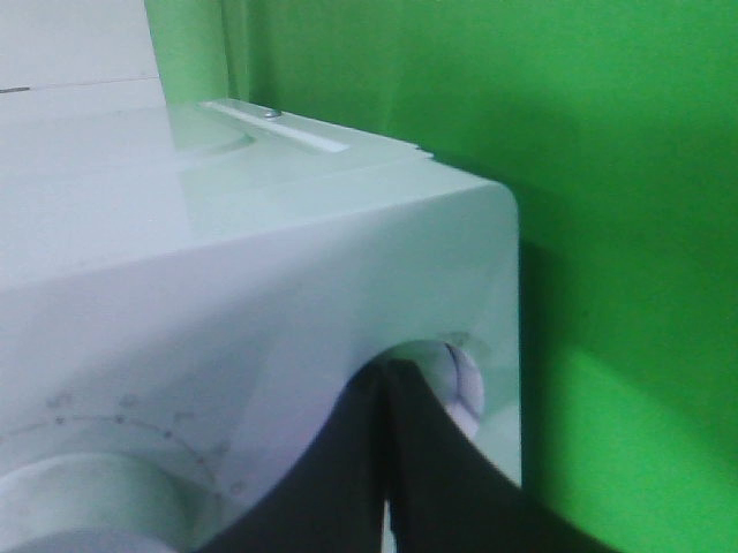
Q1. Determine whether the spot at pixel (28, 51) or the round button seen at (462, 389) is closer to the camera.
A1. Going with the round button seen at (462, 389).

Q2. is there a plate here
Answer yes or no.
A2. no

